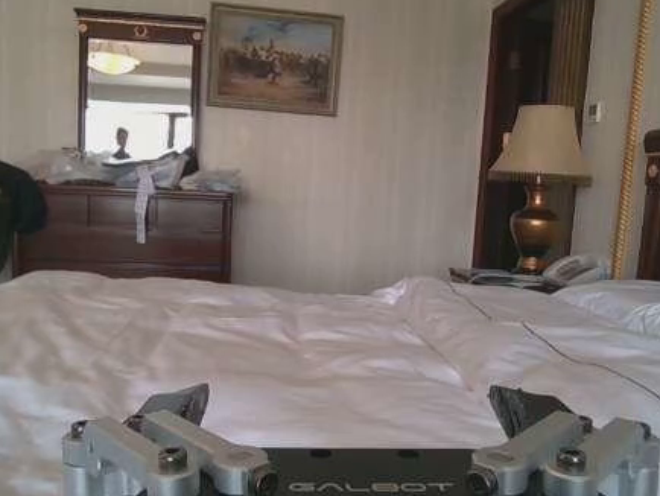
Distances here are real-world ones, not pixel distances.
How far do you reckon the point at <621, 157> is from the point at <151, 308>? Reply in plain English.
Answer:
I get 1.95 m.
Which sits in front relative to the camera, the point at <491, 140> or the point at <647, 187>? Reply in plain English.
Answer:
The point at <647, 187>, by the look of it.
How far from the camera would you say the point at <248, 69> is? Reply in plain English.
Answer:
Depth: 3.68 m.
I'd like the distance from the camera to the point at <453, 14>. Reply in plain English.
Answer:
Depth: 3.82 m.
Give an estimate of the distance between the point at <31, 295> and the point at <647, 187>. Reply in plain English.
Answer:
Roughly 2.03 m.
